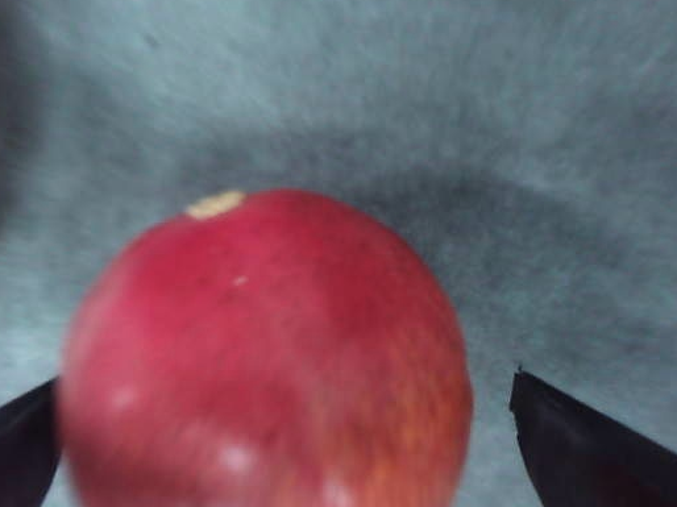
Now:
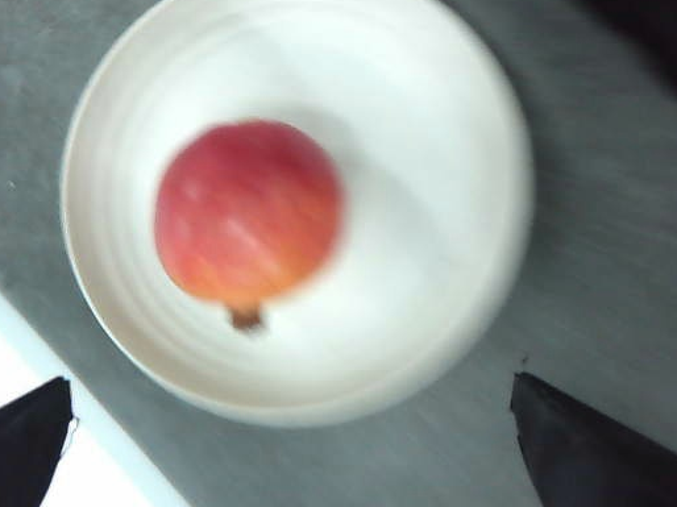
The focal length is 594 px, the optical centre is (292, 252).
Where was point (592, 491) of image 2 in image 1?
on the gripper
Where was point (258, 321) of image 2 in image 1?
out of view
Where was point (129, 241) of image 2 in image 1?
out of view
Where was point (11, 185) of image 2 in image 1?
out of view
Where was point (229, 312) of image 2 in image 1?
out of view
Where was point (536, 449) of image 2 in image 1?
on the gripper
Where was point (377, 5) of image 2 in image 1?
out of view
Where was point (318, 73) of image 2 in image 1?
out of view
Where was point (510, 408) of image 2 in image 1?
on the gripper
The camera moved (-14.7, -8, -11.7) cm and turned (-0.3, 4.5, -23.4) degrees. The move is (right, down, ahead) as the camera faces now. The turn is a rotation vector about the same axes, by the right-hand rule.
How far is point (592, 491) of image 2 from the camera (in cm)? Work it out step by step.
Match in image 1: it moves with the camera, so can't triangulate
Estimated depth ≈ 8.8 cm
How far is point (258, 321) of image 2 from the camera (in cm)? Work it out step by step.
Match in image 1: out of view, so can't triangulate
Estimated depth ≈ 27.8 cm
